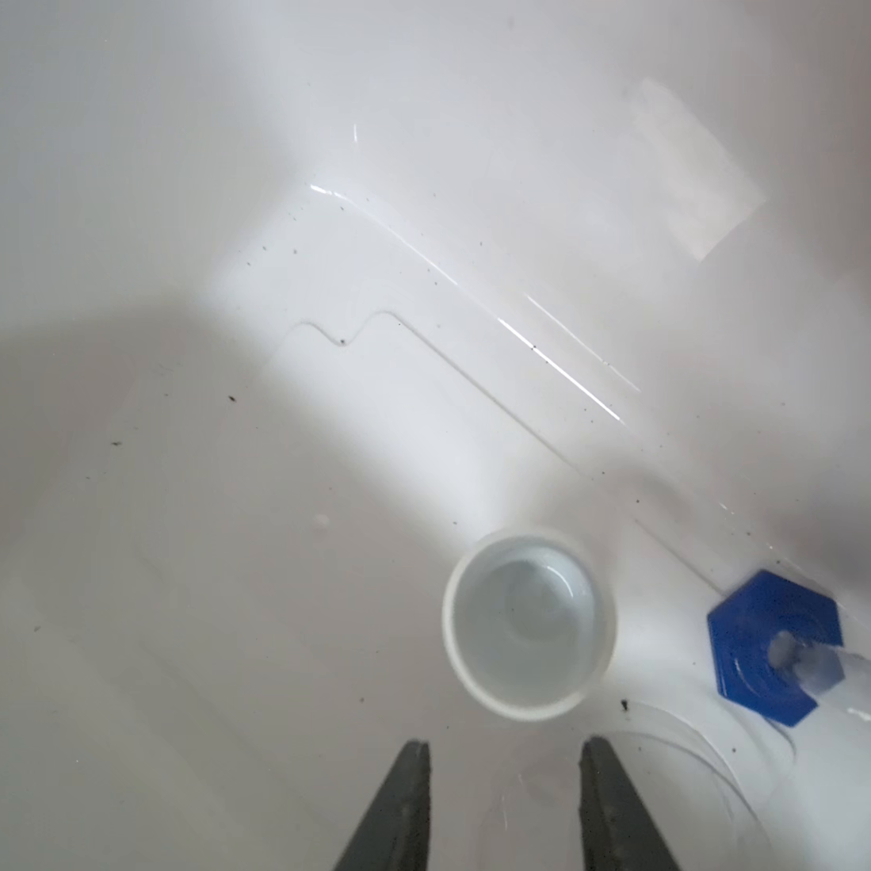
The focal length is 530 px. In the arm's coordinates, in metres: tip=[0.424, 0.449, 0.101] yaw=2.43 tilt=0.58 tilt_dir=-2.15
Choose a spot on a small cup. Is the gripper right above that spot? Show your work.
Small cup: at (527, 624)
Where the gripper would land: (519, 657)
Gap right in the picture ≈ 0.002 m
Gap up in the picture ≈ 0.010 m
Picture right, in the arm's axes = (cos(yaw), sin(yaw)) = (cos(2.43), sin(2.43)) = (-0.757, 0.653)
Picture up, in the arm's axes = (-sin(yaw), cos(yaw)) = (-0.653, -0.757)
Move = gap right × picture right + gap up × picture up = 0.002 × (-0.757, 0.653) + 0.010 × (-0.653, -0.757) = (-0.008, -0.006) m
Target = tip + move = (0.424, 0.449) + (-0.008, -0.006) = (0.416, 0.443) m
Length of the move = √((-0.008)² + (-0.006)²) = 0.010 m
Lined up (within 0.02 m)? 0.010 < 0.02, so yes
